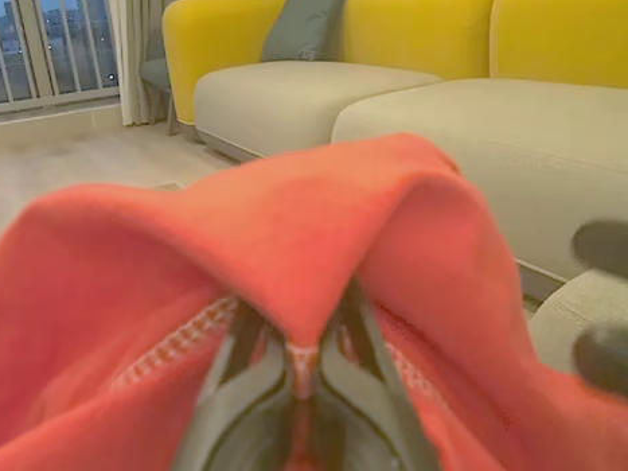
What distance is the point at 479,93 from the camera at in metres?
Answer:
1.68 m.
What distance is the point at 522,8 from the camera at in metres?
Answer:
1.99 m.
What distance is the point at 98,26 from the camera at in metres?
Answer:
4.12 m.
What distance is the point at 214,74 from the camera at in metres?
Answer:
2.89 m.
What distance is the point at 327,35 from the camera at in metres?
Answer:
2.84 m.
What distance is the point at 136,22 from the camera at in metres?
Answer:
3.78 m.
The point at 545,0 is how far from the camera in metres?
Answer:
1.90 m.
The point at 214,74 to the point at 479,93, how far in metres?
Answer:
1.53 m.
